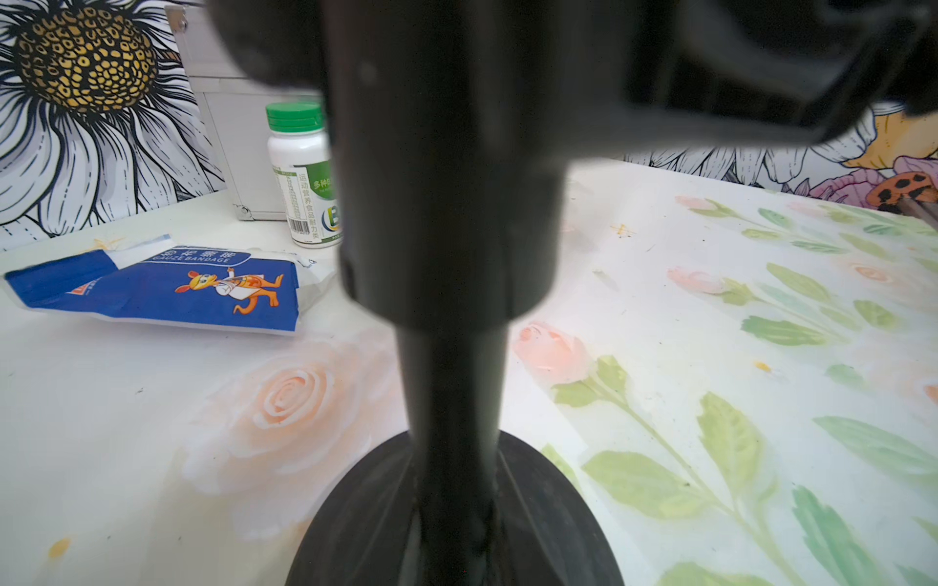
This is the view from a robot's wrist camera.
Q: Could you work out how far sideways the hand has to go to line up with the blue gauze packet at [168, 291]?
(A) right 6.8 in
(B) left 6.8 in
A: B
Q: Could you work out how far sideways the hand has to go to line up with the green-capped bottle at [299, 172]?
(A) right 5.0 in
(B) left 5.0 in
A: B
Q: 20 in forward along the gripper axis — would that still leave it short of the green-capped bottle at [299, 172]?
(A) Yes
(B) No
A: B
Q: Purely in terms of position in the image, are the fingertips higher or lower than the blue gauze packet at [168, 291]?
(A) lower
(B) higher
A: A
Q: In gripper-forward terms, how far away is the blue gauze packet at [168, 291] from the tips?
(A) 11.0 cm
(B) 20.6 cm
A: A
